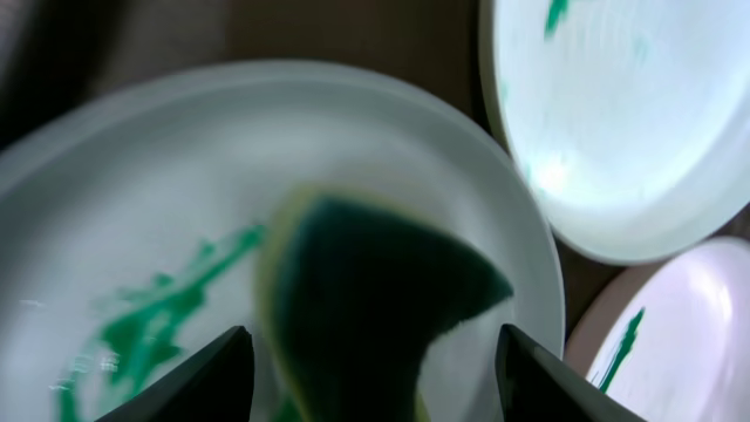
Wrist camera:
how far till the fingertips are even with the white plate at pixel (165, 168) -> 2.3 centimeters
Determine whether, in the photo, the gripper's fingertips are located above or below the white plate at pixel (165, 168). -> Below
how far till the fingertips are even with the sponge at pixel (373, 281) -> 3.6 centimeters
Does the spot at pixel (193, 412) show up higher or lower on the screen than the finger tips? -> Lower
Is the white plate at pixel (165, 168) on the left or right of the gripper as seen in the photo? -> Left
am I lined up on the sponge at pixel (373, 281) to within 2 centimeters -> Yes
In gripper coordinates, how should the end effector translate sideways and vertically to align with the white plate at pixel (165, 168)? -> 5.4 centimeters left, then 3.9 centimeters up
